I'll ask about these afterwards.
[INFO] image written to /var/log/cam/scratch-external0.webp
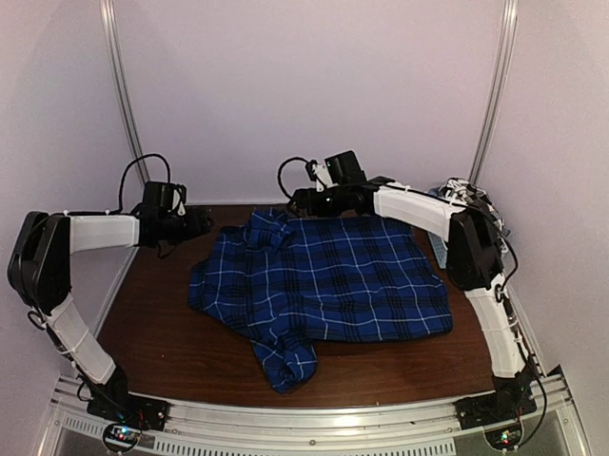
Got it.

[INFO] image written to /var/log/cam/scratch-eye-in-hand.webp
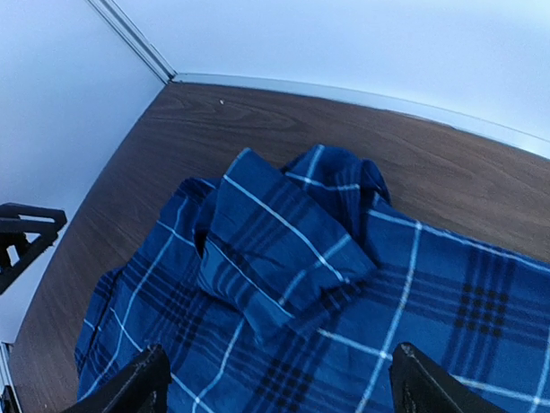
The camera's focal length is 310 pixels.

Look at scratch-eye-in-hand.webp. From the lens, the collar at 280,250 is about 0.225m away.
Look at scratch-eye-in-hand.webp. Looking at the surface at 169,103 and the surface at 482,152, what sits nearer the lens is the surface at 482,152.
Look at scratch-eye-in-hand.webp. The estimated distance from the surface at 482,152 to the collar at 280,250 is 0.205m.
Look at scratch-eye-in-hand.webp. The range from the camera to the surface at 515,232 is 0.193m.
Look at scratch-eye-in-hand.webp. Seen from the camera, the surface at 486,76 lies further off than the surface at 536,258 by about 0.038m.
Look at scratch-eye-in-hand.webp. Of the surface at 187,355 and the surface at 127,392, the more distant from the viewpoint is the surface at 187,355.
